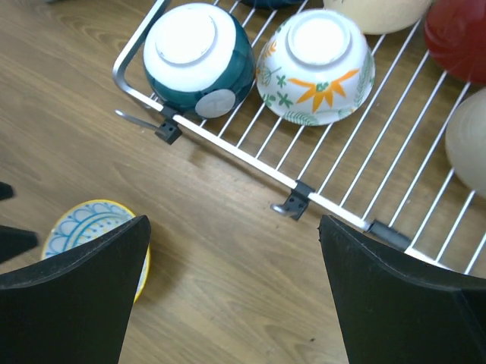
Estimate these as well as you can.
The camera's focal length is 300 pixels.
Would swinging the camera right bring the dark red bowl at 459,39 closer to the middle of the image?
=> yes
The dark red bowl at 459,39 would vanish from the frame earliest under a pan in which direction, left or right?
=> left
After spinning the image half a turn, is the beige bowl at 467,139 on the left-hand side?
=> yes
